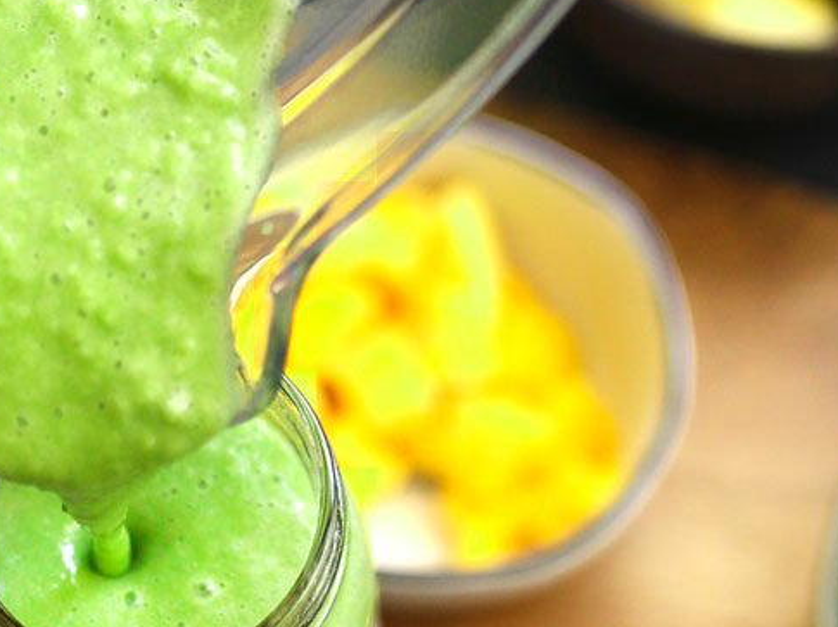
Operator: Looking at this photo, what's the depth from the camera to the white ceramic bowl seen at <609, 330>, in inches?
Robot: Close to 31.3 inches.
